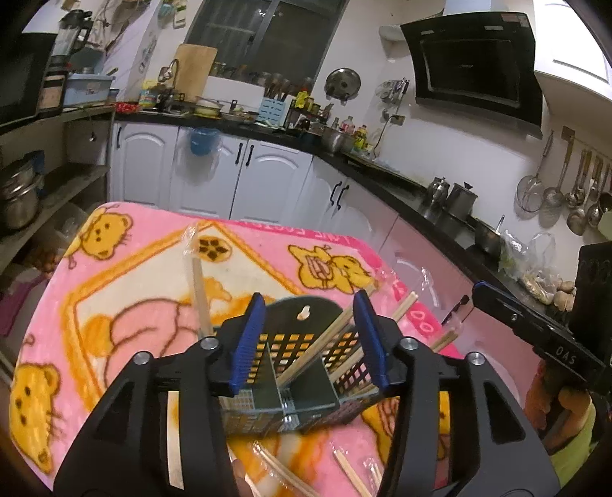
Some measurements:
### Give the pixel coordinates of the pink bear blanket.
[134, 298]

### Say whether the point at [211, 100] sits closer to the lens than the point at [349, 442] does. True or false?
false

